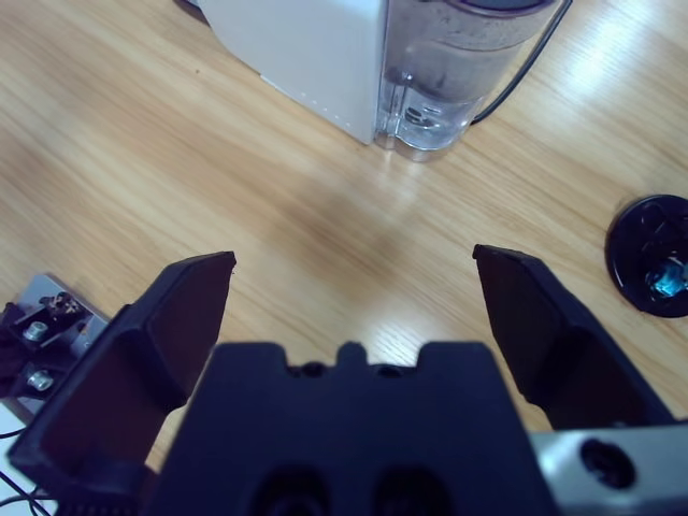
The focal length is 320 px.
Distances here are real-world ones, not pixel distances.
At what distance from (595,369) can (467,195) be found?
24.9 centimetres

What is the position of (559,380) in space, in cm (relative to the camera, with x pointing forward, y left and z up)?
(8.0, -5.2, -2.7)

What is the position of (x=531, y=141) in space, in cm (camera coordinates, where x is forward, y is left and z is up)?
(29.6, -16.7, 12.1)

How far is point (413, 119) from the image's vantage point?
0.765ft

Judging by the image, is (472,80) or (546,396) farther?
(472,80)

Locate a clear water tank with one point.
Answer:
[457,63]

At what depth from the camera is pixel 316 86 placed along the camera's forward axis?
0.256 meters

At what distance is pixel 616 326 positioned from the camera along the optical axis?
284 millimetres

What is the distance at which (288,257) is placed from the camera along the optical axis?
11.63 inches

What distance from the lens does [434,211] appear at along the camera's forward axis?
0.295 metres

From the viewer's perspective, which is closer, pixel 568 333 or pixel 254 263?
pixel 568 333

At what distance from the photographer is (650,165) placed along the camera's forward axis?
0.291 meters

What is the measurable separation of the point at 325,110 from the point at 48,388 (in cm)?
33.8

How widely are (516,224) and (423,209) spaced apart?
0.086 m

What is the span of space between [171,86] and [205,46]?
52 mm

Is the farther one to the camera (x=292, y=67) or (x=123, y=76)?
(x=123, y=76)

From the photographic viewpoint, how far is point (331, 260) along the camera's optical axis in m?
0.294

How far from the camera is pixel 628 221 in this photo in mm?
279
